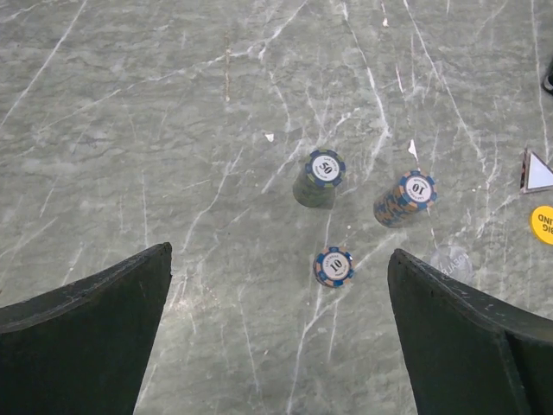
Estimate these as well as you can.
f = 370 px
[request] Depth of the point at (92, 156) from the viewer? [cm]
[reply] Somewhere near 39.5 centimeters.
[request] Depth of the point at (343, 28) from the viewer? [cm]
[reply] Somewhere near 50.1 centimeters.
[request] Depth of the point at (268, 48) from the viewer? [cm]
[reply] Somewhere near 47.2 centimeters.
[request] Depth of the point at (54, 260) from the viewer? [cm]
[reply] Somewhere near 35.9 centimeters.
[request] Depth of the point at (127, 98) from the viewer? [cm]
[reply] Somewhere near 42.2 centimeters.
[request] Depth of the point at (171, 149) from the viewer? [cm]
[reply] Somewhere near 41.0 centimeters.
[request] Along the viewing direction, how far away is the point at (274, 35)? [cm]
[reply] Approximately 48.0 centimeters.
